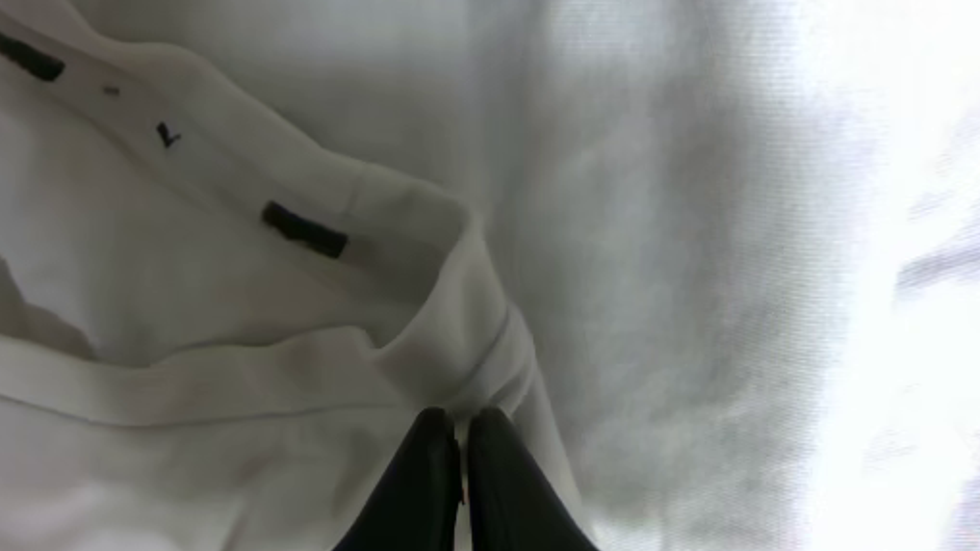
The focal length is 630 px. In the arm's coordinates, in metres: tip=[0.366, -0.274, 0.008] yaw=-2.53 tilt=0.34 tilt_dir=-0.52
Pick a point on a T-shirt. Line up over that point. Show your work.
T-shirt: pixel (181, 301)
Going straight down, the gripper lands at: (465, 410)
Error right in the image ≈ -0.052 m
Error up in the image ≈ 0.015 m
Image right, in the arm's axes = (cos(yaw), sin(yaw)) = (cos(-2.53), sin(-2.53)) = (-0.819, -0.574)
Image up, in the arm's axes = (-sin(yaw), cos(yaw)) = (0.574, -0.819)
Move = error right × image right + error up × image up = -0.052 × (-0.819, -0.574) + 0.015 × (0.574, -0.819) = (0.051, 0.018) m
Target = tip + move = (0.366, -0.274) + (0.051, 0.018) = (0.417, -0.256) m
Distance to move = √(0.051² + 0.018²) = 0.054 m
Lined up before moving (within 0.02 m)? 0.054 ≥ 0.02, so no
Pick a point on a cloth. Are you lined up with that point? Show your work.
Cloth: pixel (721, 72)
Going straight down, the gripper lands at: (465, 410)
Error right in the image ≈ 0.038 m
Error up in the image ≈ 0.055 m
Image right, in the arm's axes = (cos(yaw), sin(yaw)) = (cos(-2.53), sin(-2.53)) = (-0.819, -0.574)
Image up, in the arm's axes = (-sin(yaw), cos(yaw)) = (0.574, -0.819)
Move = error right × image right + error up × image up = 0.038 × (-0.819, -0.574) + 0.055 × (0.574, -0.819) = (0.000, -0.067) m
Target = tip + move = (0.366, -0.274) + (0.000, -0.067) = (0.366, -0.341) m
Distance to move = √(0.000² + (-0.067)²) = 0.067 m
Lined up (within 0.02 m)? 0.067 ≥ 0.02, so no
